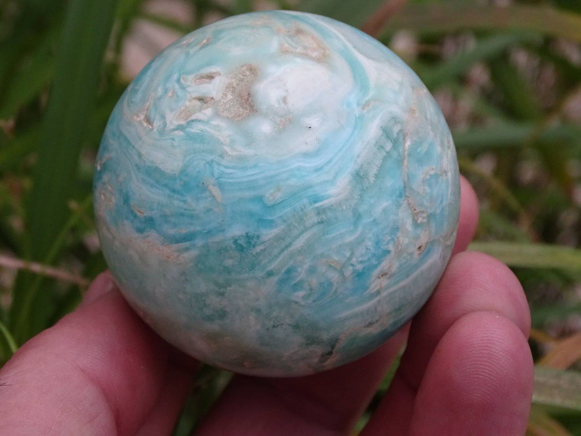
> What's the actual width across the blue aragonite sphere seen at x=277, y=194?
5.9 centimetres.
> From the camera, how far is the blue aragonite sphere seen at x=277, y=194?
13.3 centimetres.
